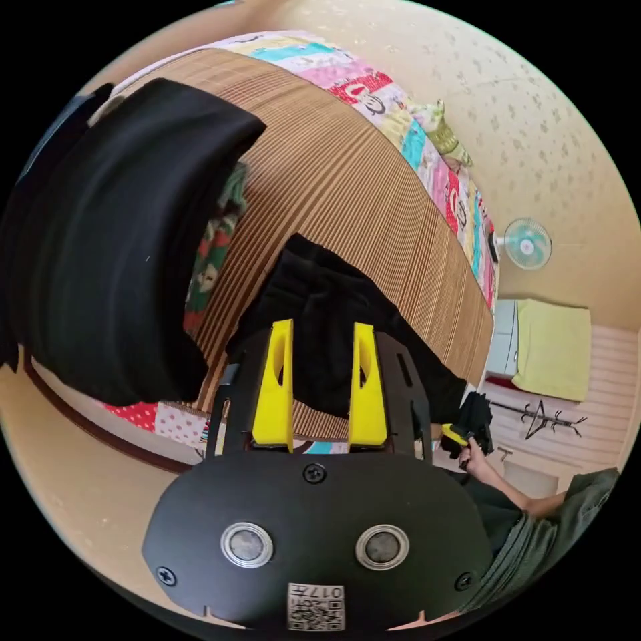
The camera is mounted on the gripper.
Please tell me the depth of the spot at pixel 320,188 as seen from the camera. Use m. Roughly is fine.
approximately 0.32 metres

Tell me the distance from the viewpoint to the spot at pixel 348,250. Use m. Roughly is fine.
approximately 0.37 metres

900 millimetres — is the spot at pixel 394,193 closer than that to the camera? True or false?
true

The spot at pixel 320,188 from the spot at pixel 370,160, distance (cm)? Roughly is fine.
approximately 22 centimetres

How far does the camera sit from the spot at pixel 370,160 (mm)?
approximately 380 millimetres

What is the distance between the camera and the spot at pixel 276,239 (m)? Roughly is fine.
approximately 0.29 metres

